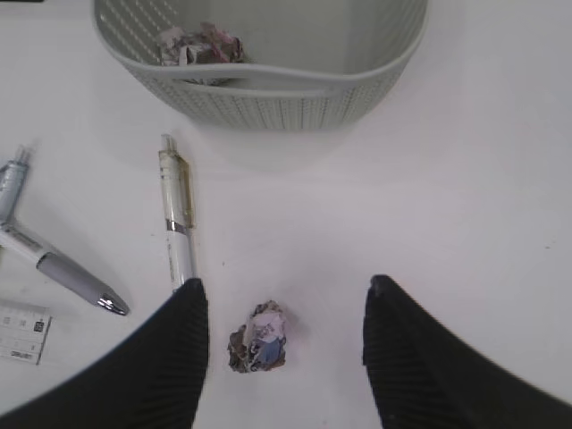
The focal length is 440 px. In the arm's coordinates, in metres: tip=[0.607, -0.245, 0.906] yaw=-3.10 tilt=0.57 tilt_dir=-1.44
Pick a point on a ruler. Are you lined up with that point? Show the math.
Ruler: pixel (24, 322)
Where the gripper would land: (293, 273)
Gap right in the picture ≈ -0.146 m
Gap up in the picture ≈ -0.025 m
Picture right, in the arm's axes = (cos(yaw), sin(yaw)) = (cos(-3.10), sin(-3.10)) = (-0.999, -0.042)
Picture up, in the arm's axes = (-sin(yaw), cos(yaw)) = (0.042, -0.999)
Move = gap right × picture right + gap up × picture up = -0.146 × (-0.999, -0.042) + (-0.025) × (0.042, -0.999) = (0.145, 0.031) m
New position = tip + move = (0.607, -0.245) + (0.145, 0.031) = (0.752, -0.214) m
Length of the move = √(0.145² + 0.031²) = 0.148 m
Lined up (within 0.02 m)? 0.148 ≥ 0.02, so no
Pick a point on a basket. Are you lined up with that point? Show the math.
Basket: pixel (326, 57)
Where the gripper would land: (293, 273)
Gap right in the picture ≈ 0.024 m
Gap up in the picture ≈ 0.136 m
Picture right, in the arm's axes = (cos(yaw), sin(yaw)) = (cos(-3.10), sin(-3.10)) = (-0.999, -0.042)
Picture up, in the arm's axes = (-sin(yaw), cos(yaw)) = (0.042, -0.999)
Move = gap right × picture right + gap up × picture up = 0.024 × (-0.999, -0.042) + 0.136 × (0.042, -0.999) = (-0.018, -0.137) m
New position = tip + move = (0.607, -0.245) + (-0.018, -0.137) = (0.589, -0.382) m
Length of the move = √((-0.018)² + (-0.137)²) = 0.138 m
Lined up (within 0.02 m)? 0.138 ≥ 0.02, so no
